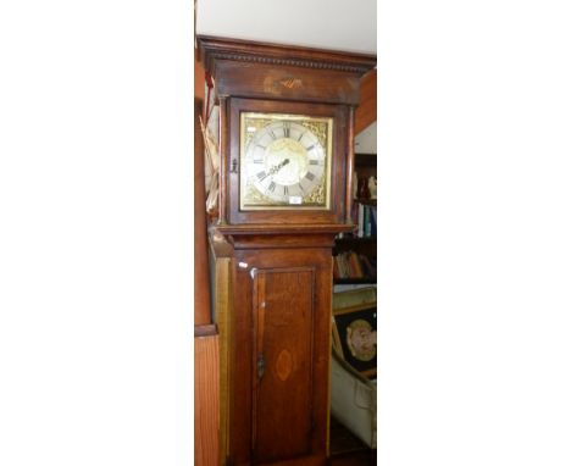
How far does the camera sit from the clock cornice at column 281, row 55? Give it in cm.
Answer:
About 224.1 centimeters
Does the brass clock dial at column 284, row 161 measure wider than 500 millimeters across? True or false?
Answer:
False
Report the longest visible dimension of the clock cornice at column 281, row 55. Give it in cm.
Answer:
About 52.3 centimeters
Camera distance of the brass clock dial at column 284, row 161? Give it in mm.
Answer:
About 2371 millimeters
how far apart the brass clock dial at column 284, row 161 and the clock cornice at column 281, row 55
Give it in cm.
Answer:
About 32.8 centimeters
